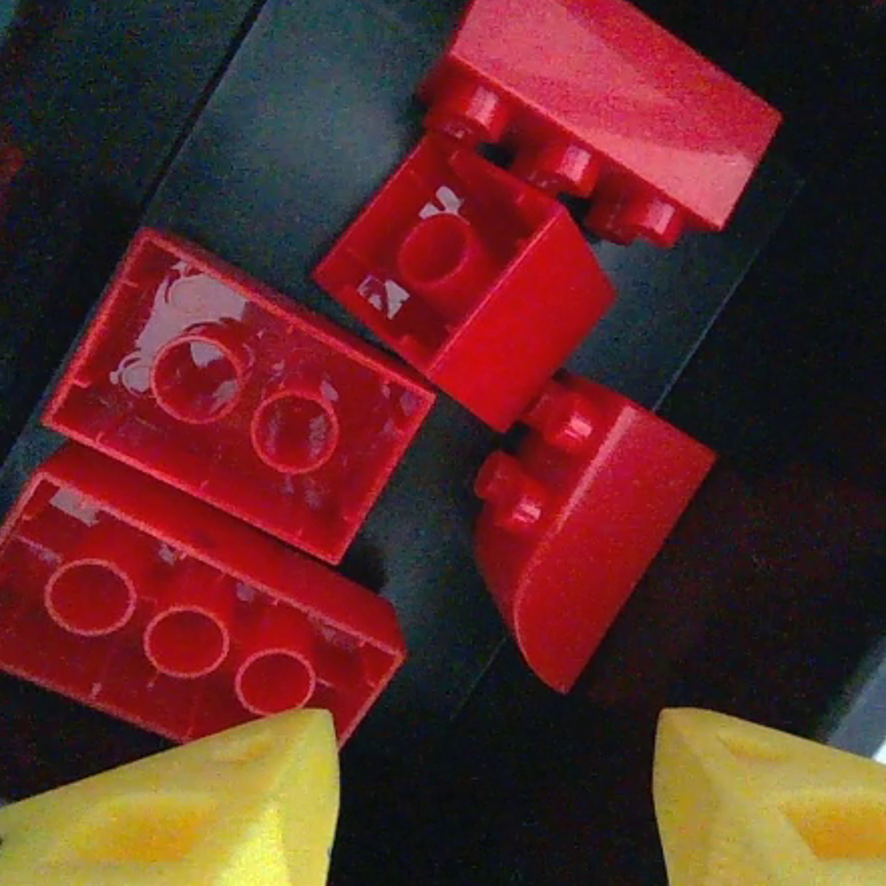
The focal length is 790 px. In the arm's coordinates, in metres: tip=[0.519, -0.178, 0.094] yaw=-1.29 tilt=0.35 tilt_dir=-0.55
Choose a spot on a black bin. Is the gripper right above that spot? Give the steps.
Black bin: pixel (364, 147)
Spot straight below the gripper: (407, 562)
Gap right in the image ≈ -0.006 m
Gap up in the image ≈ 0.076 m
Image right, in the arm's axes = (cos(yaw), sin(yaw)) = (cos(-1.29), sin(-1.29)) = (0.277, -0.961)
Image up, in the arm's axes = (-sin(yaw), cos(yaw)) = (0.961, 0.277)
Move = gap right × image right + gap up × image up = -0.006 × (0.277, -0.961) + 0.076 × (0.961, 0.277) = (0.071, 0.027) m
Goal = tip + move = (0.519, -0.178) + (0.071, 0.027) = (0.590, -0.151) m
Length of the move = √(0.071² + 0.027²) = 0.076 m
Lined up (within 0.02 m)? 0.076 ≥ 0.02, so no
